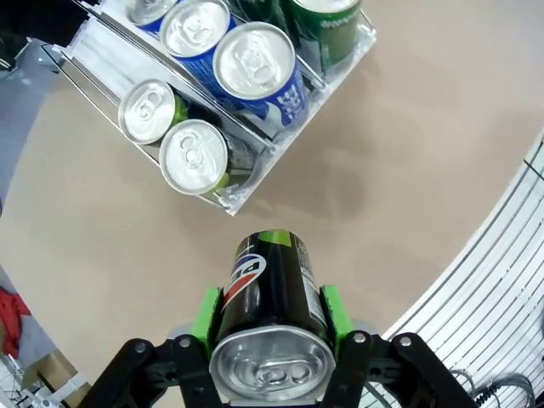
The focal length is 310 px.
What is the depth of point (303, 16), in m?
0.180
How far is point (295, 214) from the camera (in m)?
0.326
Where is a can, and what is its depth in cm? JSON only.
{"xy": [273, 354], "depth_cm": 10.2}
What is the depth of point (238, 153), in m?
0.228
